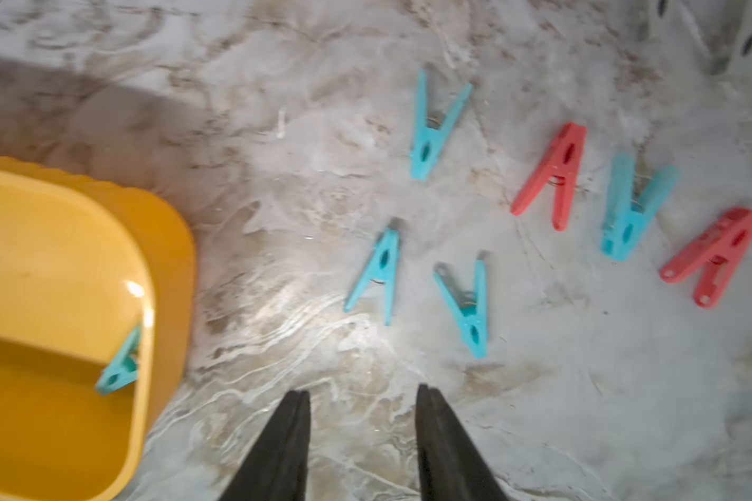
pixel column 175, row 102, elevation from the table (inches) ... 0
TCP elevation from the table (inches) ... 5
